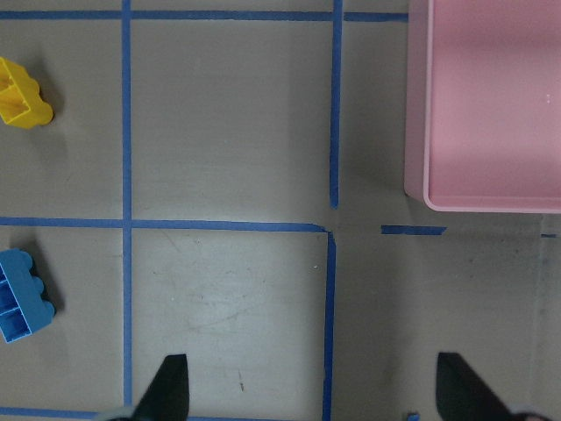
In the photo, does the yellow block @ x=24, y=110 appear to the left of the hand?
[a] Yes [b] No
[a]
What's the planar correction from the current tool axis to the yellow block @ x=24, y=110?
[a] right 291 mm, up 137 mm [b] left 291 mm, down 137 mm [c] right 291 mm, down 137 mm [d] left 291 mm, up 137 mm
[d]
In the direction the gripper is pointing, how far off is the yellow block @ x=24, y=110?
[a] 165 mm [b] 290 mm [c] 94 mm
[b]
